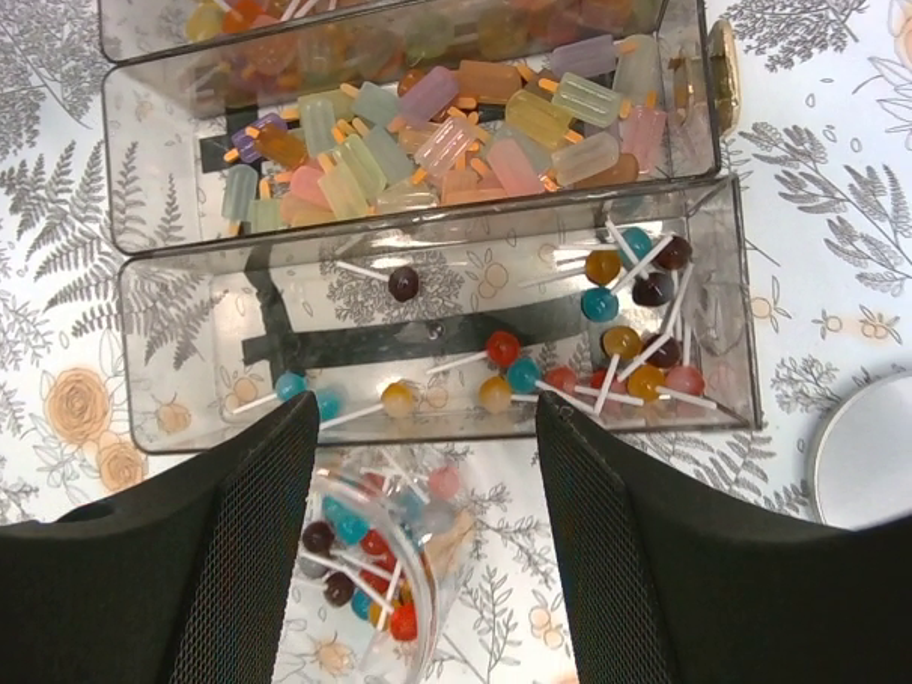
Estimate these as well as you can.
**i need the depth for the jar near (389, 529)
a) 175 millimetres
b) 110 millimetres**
a)

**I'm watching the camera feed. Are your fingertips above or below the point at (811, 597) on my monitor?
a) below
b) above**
b)

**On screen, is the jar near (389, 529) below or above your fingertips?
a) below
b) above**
a)

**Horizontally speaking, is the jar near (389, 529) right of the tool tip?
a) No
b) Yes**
a)

